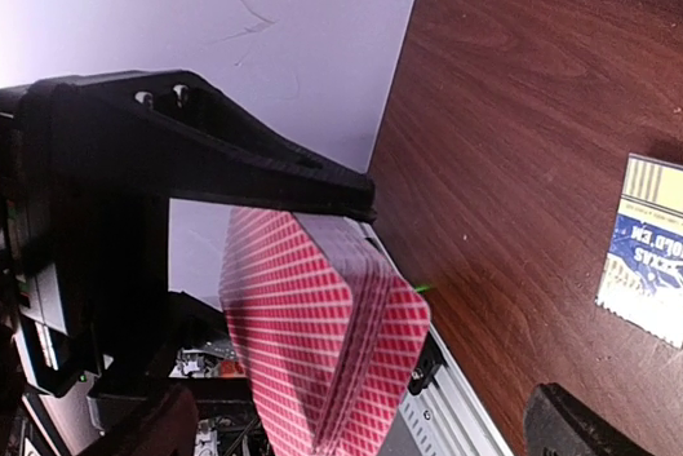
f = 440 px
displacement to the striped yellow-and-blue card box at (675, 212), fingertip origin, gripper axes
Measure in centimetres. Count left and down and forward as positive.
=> (-16.2, +0.0, +9.8)
